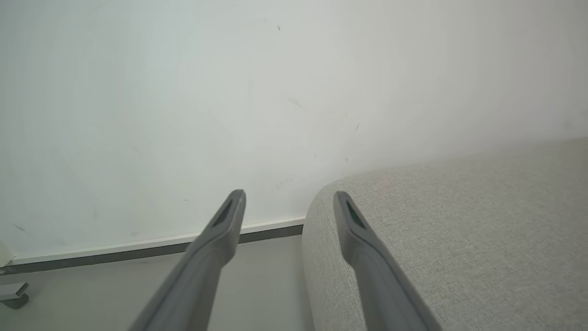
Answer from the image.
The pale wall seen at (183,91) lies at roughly 51.7 cm from the camera.
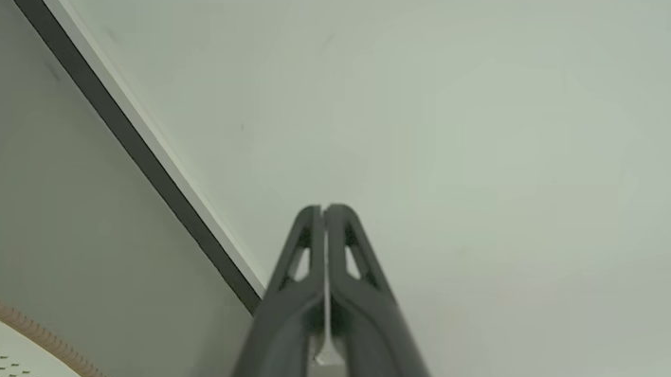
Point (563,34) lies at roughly 58.2 cm from the camera.
